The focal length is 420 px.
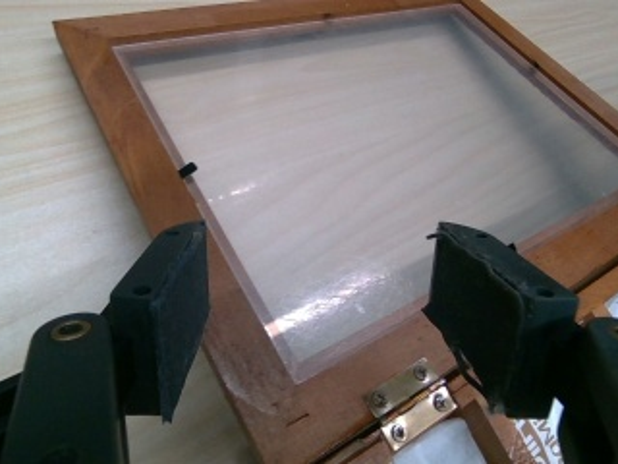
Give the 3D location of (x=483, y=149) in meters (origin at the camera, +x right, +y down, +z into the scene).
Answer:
(0.102, -0.048, 0.251)

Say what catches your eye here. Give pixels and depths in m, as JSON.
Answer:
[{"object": "brass hinge", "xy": [406, 397], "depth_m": 0.117}]

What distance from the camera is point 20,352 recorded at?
129mm

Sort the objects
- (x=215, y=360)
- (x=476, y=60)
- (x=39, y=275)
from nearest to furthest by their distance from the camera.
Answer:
(x=215, y=360) → (x=39, y=275) → (x=476, y=60)

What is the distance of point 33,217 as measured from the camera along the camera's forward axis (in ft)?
0.484

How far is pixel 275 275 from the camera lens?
0.171 metres

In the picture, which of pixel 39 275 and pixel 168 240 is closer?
pixel 168 240

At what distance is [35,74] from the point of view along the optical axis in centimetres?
17.2

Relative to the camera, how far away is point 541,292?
2.45 inches

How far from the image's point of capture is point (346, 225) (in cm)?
19.4

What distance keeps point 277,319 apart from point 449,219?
108 mm

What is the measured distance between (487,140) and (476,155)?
0.018m

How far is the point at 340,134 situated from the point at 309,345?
0.109m

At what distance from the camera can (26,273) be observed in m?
0.139

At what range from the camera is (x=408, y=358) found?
12.4 centimetres

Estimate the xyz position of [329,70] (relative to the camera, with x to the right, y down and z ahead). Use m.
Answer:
(0.011, -0.090, 0.235)

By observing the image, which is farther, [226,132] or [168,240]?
[226,132]

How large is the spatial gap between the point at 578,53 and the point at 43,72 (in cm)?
37.3
